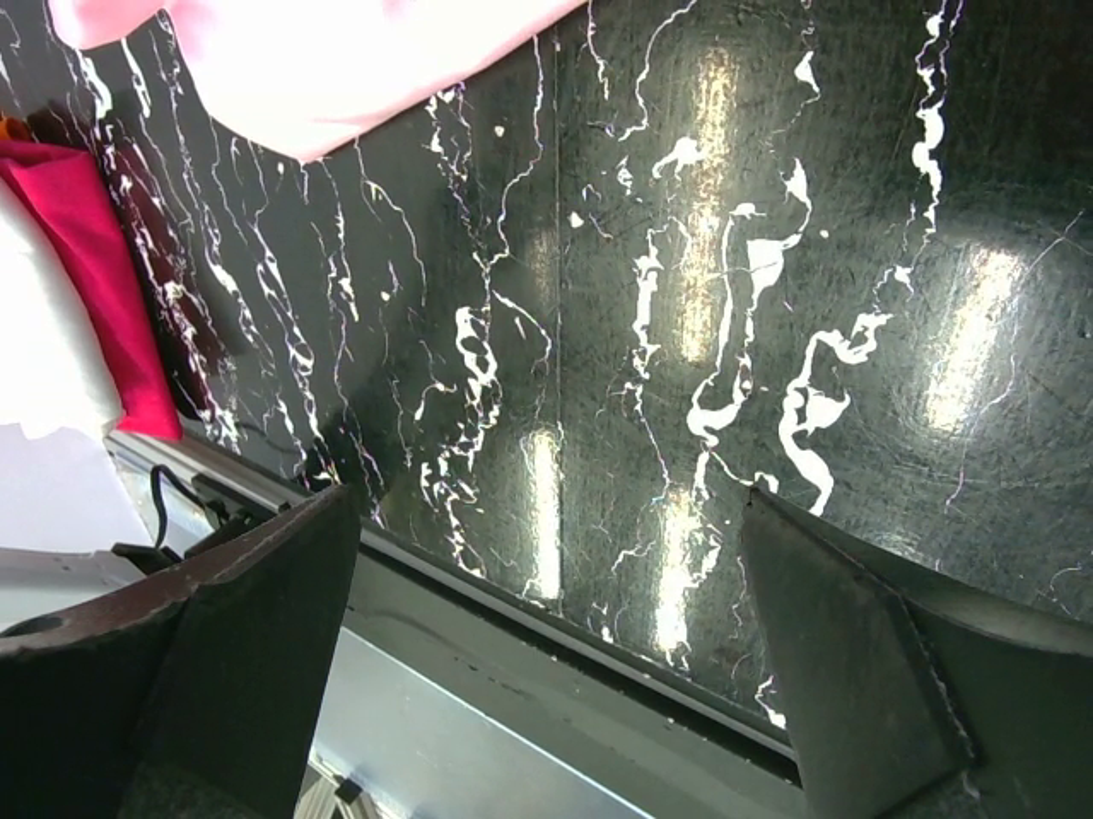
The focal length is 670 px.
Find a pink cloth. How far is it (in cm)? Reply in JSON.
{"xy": [55, 183], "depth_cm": 45.9}
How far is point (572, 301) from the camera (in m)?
0.30
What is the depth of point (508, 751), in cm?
55.8
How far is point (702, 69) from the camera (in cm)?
22.1
